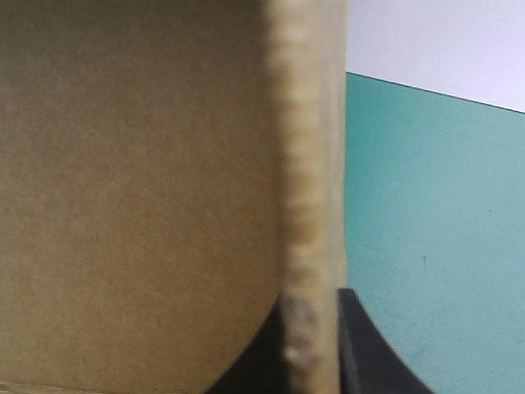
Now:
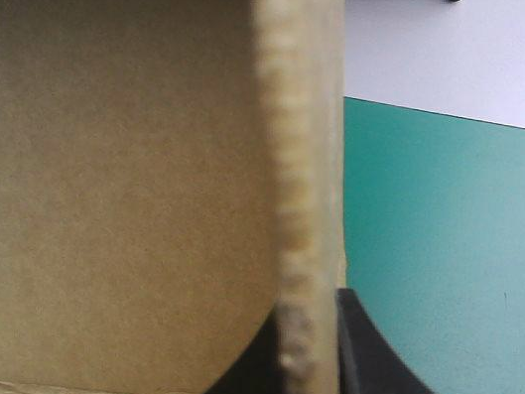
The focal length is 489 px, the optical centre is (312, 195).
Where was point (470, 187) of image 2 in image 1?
[398, 153]
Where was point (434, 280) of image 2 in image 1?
[360, 245]
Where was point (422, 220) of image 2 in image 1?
[350, 186]
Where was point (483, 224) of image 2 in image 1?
[409, 191]
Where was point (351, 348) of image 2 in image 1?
on the gripper
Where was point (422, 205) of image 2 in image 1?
[351, 171]
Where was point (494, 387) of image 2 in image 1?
[413, 348]
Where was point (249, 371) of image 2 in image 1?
on the gripper
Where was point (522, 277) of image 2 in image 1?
[443, 242]
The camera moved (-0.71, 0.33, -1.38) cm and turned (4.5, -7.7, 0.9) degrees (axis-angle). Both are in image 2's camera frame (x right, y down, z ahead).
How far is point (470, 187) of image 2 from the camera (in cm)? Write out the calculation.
Same point in image 1: (398, 153)
Lens distortion: small
Without the rotation = (398, 153) rotated by (-4.5, 7.7, -0.9) degrees = (467, 189)
Shift in x = 467 - 470 = -3 px, too small to triangulate
Estimated depth ~ 56.3 cm
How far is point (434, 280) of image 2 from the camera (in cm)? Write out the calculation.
Same point in image 1: (360, 245)
Lens distortion: small
Without the rotation = (360, 245) rotated by (-4.5, 7.7, -0.9) degrees = (430, 285)
Shift in y = 285 - 280 = 5 px, too small to triangulate
Estimated depth ~ 50.6 cm
